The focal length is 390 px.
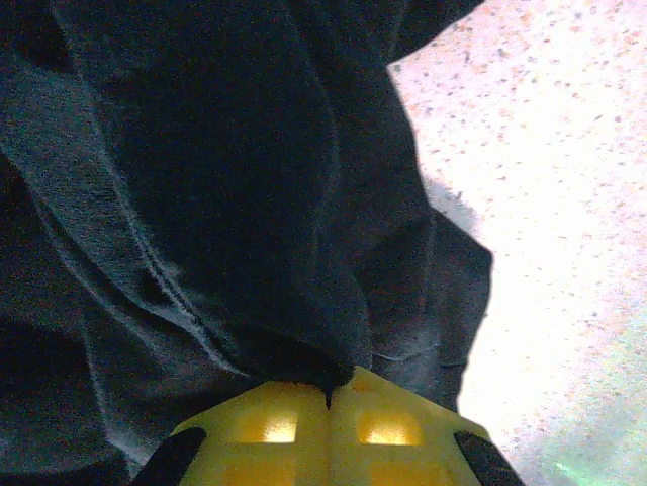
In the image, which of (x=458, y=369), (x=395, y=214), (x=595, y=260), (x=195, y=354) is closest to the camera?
(x=195, y=354)

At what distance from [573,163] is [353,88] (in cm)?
16.1

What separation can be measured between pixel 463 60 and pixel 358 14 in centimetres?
6.8

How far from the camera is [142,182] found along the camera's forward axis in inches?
2.97

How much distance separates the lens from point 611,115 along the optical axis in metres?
0.22

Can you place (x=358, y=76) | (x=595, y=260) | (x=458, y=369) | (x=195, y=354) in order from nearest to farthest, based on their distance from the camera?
(x=195, y=354), (x=358, y=76), (x=458, y=369), (x=595, y=260)

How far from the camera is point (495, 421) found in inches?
10.36

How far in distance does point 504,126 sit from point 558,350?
17.2 cm

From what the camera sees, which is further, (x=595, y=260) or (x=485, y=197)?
(x=595, y=260)

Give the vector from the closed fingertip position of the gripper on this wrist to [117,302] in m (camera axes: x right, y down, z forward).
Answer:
(-0.051, -0.020, 0.002)

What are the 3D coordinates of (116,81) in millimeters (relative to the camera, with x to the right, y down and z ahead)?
(-40, -31, 75)

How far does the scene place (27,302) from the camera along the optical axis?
108mm

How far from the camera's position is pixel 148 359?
0.323ft

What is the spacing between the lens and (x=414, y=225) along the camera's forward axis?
0.15 meters

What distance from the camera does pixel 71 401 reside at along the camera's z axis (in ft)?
0.35

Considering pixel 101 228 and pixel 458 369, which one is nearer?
pixel 101 228

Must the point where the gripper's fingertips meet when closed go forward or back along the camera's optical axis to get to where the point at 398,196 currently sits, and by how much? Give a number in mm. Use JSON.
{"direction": "forward", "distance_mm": 57}

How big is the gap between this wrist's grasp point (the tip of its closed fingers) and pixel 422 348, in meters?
0.09

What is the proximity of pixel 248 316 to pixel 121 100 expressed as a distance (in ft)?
0.16

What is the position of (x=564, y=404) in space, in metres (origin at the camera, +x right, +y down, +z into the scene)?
(0.184, 0.123, 0.297)

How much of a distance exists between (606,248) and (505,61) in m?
0.16

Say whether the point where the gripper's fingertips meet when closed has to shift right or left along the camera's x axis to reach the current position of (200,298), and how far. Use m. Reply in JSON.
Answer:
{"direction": "left", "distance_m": 0.026}

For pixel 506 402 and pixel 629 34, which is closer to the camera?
pixel 629 34

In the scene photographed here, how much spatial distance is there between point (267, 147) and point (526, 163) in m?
0.17

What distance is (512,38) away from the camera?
0.18 meters

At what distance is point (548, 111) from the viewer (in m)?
0.20

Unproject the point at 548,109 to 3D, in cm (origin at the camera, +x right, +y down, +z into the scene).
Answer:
(11.6, -6.8, 20.0)
